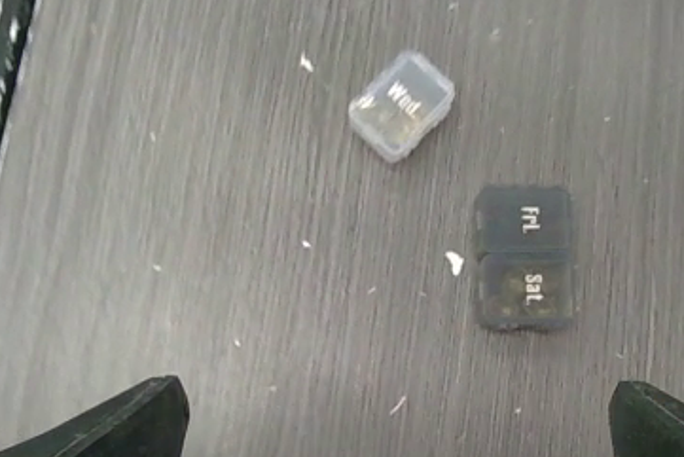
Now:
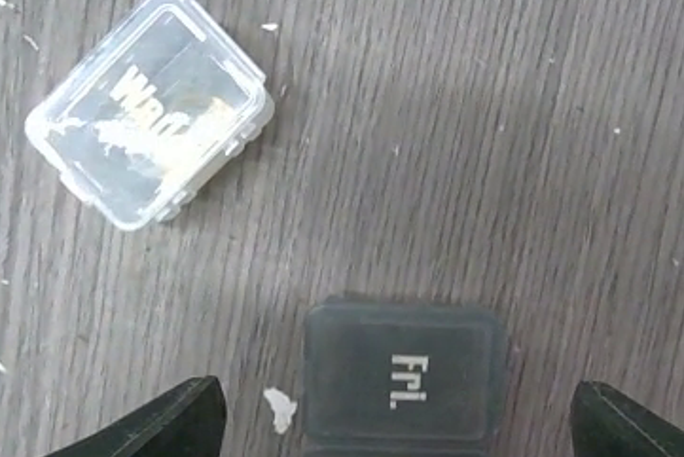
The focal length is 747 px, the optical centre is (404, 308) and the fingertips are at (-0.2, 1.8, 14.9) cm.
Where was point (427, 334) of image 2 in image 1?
[536, 196]
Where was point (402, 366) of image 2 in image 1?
[526, 212]
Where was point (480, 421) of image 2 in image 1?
[566, 238]
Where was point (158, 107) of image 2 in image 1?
[408, 99]
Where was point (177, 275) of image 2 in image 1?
[399, 195]
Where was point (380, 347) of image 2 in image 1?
[515, 203]
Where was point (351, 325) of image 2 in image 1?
[498, 194]
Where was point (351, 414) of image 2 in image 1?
[503, 238]
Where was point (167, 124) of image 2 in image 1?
[412, 106]
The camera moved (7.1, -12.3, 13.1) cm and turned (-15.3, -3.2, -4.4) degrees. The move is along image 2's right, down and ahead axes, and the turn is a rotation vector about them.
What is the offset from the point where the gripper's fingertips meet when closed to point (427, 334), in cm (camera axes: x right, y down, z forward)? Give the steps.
In image 1: (536, 196)
Lens distortion: small
Without the rotation = (536, 196) rotated by (15.3, 3.2, 4.4) degrees = (609, -11)
Shift in y = -11 − 334 = -345 px
Pixels from centre = -11 − 308 = -319 px
Depth = (focal length × move down − pixels from centre × move ahead) ÷ shift = (747 × (-12.3) − (-319) × 13.1) ÷ (-345) = (-9188.1 − (-4178.9)) ÷ (-345) = -5009.2 ÷ (-345) = 14.5 cm
Right of the camera = (x − centre x) × depth ÷ focal length = (427 − 404) × 14.5 ÷ 747 = 0.4 cm
Down from the camera = (y − centre y) × depth ÷ focal length = (334 − 308) × 14.5 ÷ 747 = 0.5 cm
Offset = (right, down, depth) − fingertips = (0.4, 0.5, 14.5) − (-0.2, 1.8, 14.9) = (0.6, -1.3, -0.4) cm
Is that point where the fingertips would close? maybe
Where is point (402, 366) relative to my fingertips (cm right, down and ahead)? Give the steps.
In image 1: (526, 212)
Lens distortion: small
Without the rotation = (526, 212) rotated by (15.3, 3.2, 4.4) degrees = (596, 7)
Shift in y = 7 − 366 = -359 px
Pixels from centre = 7 − 308 = -301 px
Depth = (focal length × move down − pixels from centre × move ahead) ÷ shift = (747 × (-12.3) − (-301) × 13.1) ÷ (-359) = (-9188.1 − (-3943.1)) ÷ (-359) = -5245 ÷ (-359) = 14.6 cm
Right of the camera = (x − centre x) × depth ÷ focal length = (402 − 404) × 14.6 ÷ 747 = 0.0 cm
Down from the camera = (y − centre y) × depth ÷ focal length = (366 − 308) × 14.6 ÷ 747 = 1.1 cm
Offset = (right, down, depth) − fingertips = (0.0, 1.1, 14.6) − (-0.2, 1.8, 14.9) = (0.2, -0.7, -0.3) cm
Is that point where the fingertips would close? yes
